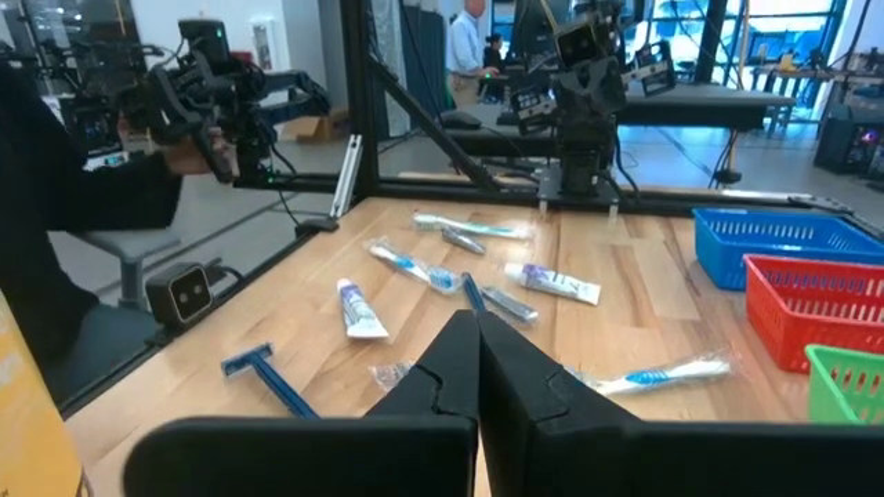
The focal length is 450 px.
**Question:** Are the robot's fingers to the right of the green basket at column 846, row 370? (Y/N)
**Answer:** N

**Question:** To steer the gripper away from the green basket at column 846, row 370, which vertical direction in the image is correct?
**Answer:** up

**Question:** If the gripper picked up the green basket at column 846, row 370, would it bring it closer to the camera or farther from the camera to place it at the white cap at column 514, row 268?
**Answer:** farther

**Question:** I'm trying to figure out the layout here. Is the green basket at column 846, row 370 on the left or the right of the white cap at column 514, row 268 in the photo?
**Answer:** right

